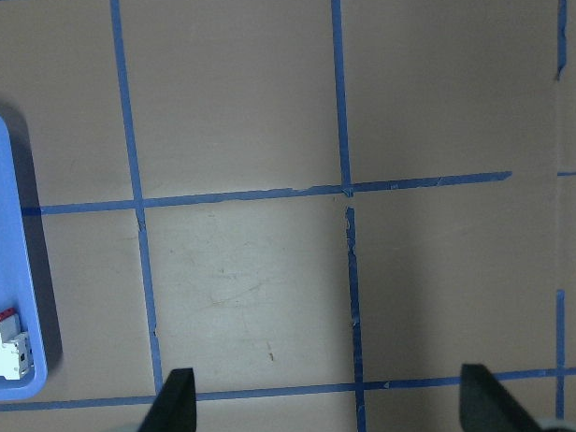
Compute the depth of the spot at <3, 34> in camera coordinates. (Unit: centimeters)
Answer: 47.8 centimeters
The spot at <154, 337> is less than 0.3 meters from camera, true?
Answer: no
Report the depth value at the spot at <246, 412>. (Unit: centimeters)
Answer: 52.6 centimeters
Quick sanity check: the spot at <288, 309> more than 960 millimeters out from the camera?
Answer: no
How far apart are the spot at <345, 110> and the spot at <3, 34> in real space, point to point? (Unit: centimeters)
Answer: 38.7 centimeters
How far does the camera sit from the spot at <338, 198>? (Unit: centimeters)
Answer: 49.5 centimeters
